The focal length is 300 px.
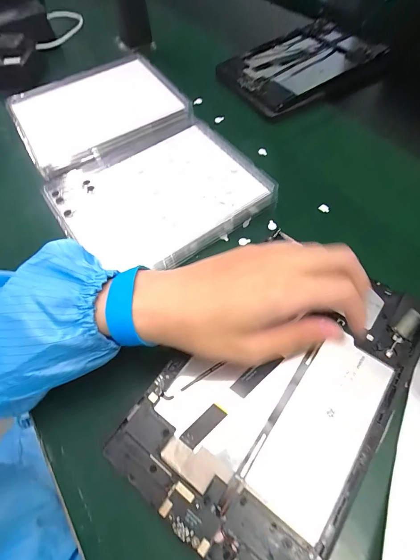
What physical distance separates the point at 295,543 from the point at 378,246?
0.536m

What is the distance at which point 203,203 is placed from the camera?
0.326 m

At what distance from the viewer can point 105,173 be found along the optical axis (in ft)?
1.166

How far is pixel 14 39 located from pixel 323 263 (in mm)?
611

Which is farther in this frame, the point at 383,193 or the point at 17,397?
the point at 383,193

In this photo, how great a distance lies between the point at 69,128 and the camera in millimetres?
529

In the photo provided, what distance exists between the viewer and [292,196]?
1.601 feet

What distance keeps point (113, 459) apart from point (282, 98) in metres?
0.469

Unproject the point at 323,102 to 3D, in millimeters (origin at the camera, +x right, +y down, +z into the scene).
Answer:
(167, -259, 436)

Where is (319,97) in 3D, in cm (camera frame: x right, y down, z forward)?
(16.0, -26.7, 43.7)

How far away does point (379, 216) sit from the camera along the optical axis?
21.70 inches

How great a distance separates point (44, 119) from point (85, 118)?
0.069 m

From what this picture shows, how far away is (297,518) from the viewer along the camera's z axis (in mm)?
192

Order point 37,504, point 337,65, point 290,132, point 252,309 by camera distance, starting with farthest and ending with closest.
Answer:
1. point 337,65
2. point 290,132
3. point 37,504
4. point 252,309

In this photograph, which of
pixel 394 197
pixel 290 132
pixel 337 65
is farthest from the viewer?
pixel 394 197

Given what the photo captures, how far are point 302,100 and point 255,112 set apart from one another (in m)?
0.073

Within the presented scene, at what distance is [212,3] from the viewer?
2.814 ft

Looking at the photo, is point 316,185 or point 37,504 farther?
point 316,185

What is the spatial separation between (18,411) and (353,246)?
0.569m

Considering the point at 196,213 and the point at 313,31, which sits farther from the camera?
the point at 313,31

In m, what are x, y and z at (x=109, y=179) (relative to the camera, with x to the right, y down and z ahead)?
(-0.119, -0.120, 0.354)

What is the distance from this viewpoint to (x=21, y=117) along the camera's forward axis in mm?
456

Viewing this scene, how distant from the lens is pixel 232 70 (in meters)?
0.460
